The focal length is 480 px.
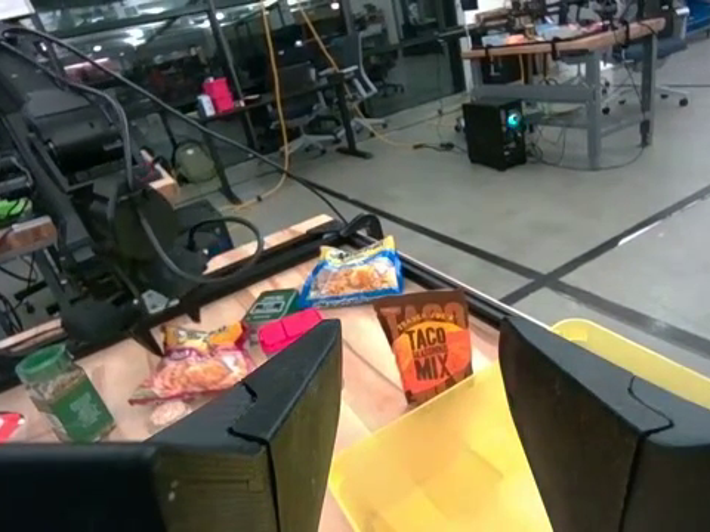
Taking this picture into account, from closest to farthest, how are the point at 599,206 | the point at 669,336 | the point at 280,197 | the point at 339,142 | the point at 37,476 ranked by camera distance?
the point at 37,476 → the point at 669,336 → the point at 599,206 → the point at 280,197 → the point at 339,142

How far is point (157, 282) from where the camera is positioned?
530 millimetres

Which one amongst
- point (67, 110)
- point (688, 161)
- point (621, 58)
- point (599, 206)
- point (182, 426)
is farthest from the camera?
point (621, 58)

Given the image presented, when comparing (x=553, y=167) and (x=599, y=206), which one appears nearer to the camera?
(x=599, y=206)

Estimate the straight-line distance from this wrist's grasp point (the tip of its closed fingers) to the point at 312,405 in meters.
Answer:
0.04

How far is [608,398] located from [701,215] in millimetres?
2841

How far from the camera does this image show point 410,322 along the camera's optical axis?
0.41 metres

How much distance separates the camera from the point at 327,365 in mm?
86

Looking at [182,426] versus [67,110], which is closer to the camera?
[182,426]

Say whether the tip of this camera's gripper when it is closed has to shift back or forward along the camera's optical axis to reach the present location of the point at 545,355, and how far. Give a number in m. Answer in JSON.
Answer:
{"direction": "back", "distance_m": 0.021}

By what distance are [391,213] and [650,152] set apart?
1.84 metres

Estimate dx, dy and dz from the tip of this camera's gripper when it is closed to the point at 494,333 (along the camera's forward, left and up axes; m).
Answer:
(0.415, -0.137, -0.056)

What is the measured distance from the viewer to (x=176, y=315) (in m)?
0.74

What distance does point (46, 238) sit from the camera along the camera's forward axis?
1515 millimetres

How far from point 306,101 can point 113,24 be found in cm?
180.6

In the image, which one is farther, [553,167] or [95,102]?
[553,167]

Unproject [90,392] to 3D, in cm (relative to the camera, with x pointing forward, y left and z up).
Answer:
(51.3, 27.1, -13.0)

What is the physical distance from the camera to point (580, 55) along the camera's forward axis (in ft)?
9.75

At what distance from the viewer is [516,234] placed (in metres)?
2.60

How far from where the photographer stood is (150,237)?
1.483 feet

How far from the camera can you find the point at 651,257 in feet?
6.88

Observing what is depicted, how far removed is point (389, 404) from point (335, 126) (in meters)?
5.15

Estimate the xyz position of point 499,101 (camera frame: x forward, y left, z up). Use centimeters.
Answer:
(344.0, -105.6, 120.5)

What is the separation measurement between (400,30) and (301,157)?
1.76 m

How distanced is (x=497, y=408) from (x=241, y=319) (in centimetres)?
35.8

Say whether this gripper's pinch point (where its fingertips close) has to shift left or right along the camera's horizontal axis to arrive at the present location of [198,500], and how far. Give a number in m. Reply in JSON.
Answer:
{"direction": "left", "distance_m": 0.031}

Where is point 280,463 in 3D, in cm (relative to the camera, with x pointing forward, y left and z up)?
(6.4, 1.0, -2.6)
